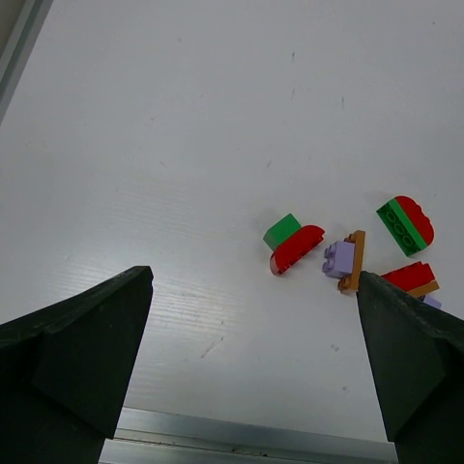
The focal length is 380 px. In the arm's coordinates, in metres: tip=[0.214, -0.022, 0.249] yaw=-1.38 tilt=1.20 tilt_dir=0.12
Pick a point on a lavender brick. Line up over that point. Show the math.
Lavender brick: pixel (337, 259)
Spot straight below the gripper: (220, 325)
Error right in the image: about 0.113 m
Error up in the image: about 0.065 m
Image right, in the arm's axes = (cos(yaw), sin(yaw)) = (cos(-1.38), sin(-1.38)) = (0.190, -0.982)
Image up, in the arm's axes = (-sin(yaw), cos(yaw)) = (0.982, 0.190)
Move = error right * image right + error up * image up = 0.113 * (0.190, -0.982) + 0.065 * (0.982, 0.190) = (0.085, -0.099) m
Goal = tip + move = (0.214, -0.022) + (0.085, -0.099) = (0.299, -0.121) m
Length of the move = sqrt(0.085^2 + (-0.099)^2) = 0.130 m
Lined up before moving (within 0.02 m)? 0.130 >= 0.02, so no
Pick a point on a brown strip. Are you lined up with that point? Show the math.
Brown strip: pixel (425, 289)
Spot straight below the gripper: (220, 325)
Error right in the image: about 0.207 m
Error up in the image: about 0.037 m
Image right, in the arm's axes = (cos(yaw), sin(yaw)) = (cos(-1.38), sin(-1.38)) = (0.190, -0.982)
Image up, in the arm's axes = (-sin(yaw), cos(yaw)) = (0.982, 0.190)
Move = error right * image right + error up * image up = 0.207 * (0.190, -0.982) + 0.037 * (0.982, 0.190) = (0.076, -0.196) m
Goal = tip + move = (0.214, -0.022) + (0.076, -0.196) = (0.290, -0.218) m
Length of the move = sqrt(0.076^2 + (-0.196)^2) = 0.210 m
Lined up (within 0.02 m)? 0.210 >= 0.02, so no
